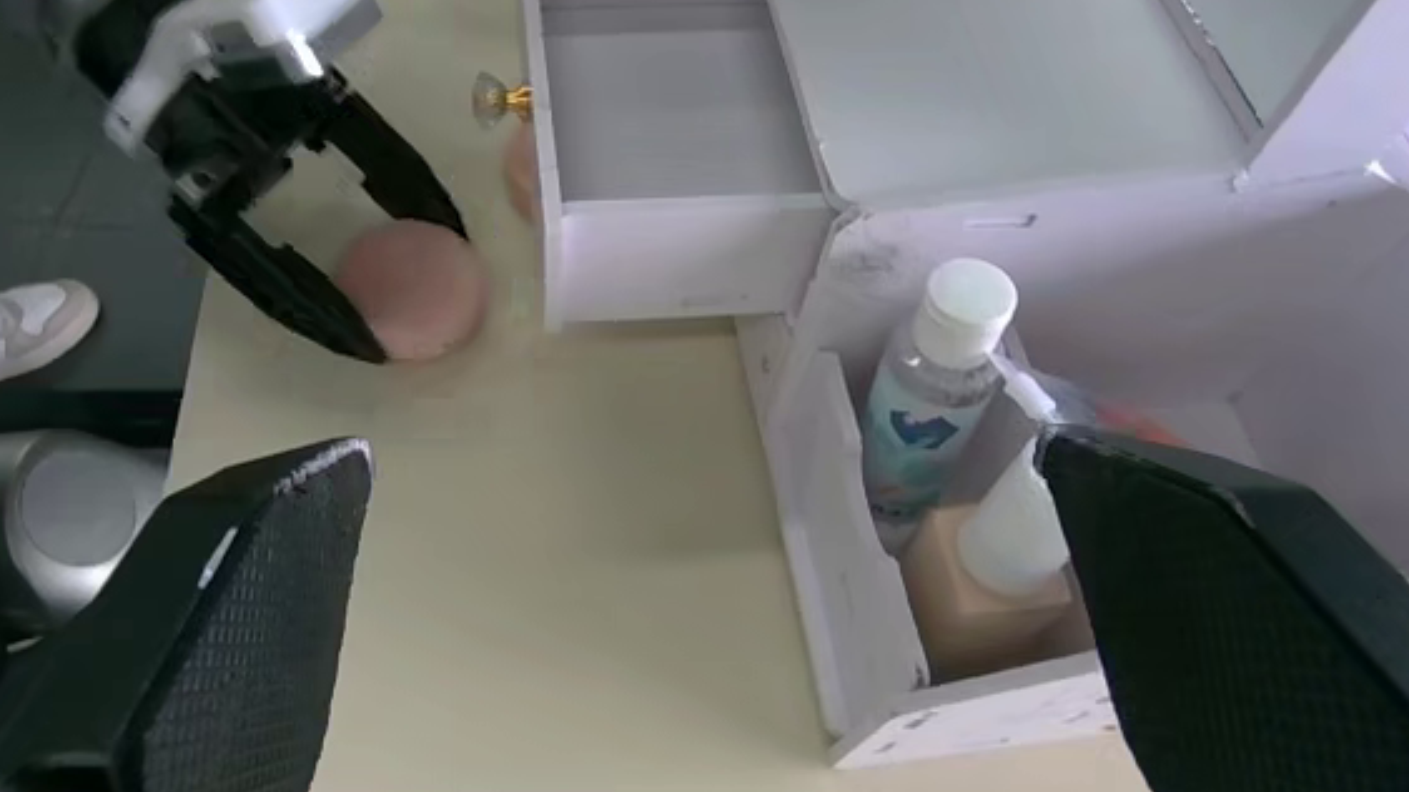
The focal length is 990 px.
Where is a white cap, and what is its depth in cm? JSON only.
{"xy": [969, 309], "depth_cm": 24.6}
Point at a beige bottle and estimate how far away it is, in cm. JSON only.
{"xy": [984, 567], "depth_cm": 24.7}
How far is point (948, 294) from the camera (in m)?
0.250
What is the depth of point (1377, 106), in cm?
24.0
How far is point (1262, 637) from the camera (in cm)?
6.9
